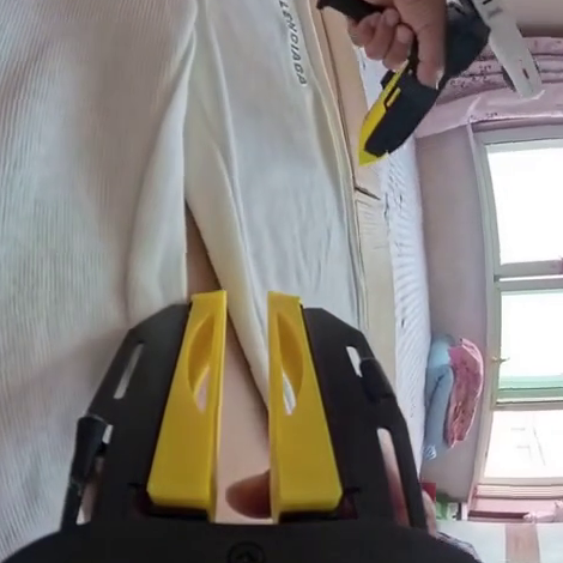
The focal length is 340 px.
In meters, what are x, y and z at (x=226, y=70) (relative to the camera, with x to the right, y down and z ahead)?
(-0.046, -0.192, 0.270)

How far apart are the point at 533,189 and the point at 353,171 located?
2.598 metres

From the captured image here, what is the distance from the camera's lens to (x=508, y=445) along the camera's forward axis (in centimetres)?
246.2

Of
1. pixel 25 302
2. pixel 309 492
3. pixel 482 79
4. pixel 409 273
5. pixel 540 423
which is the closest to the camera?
pixel 309 492

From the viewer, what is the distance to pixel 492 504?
2334 mm

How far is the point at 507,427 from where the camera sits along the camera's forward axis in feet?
8.074

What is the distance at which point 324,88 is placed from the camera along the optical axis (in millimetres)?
480

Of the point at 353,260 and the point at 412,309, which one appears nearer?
the point at 353,260

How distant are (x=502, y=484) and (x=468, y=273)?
2.089 metres

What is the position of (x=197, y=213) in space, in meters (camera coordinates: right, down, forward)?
(-0.058, -0.047, 0.226)

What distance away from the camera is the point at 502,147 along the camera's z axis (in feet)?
7.704

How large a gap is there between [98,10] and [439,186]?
257.0 cm

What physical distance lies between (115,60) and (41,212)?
0.098m

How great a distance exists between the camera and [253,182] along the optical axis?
29.4cm

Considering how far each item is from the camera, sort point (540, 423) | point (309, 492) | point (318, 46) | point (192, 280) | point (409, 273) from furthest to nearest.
point (540, 423) → point (409, 273) → point (318, 46) → point (192, 280) → point (309, 492)

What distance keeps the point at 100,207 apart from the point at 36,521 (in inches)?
6.26

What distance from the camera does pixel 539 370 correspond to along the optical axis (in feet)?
7.703

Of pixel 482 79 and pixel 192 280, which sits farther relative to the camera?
pixel 482 79

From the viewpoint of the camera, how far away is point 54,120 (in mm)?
129

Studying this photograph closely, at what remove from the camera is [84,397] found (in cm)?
13.9

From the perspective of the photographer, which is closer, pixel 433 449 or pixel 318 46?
pixel 318 46

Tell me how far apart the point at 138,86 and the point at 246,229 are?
0.466 feet

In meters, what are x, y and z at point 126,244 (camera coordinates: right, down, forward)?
(-0.081, -0.020, 0.165)
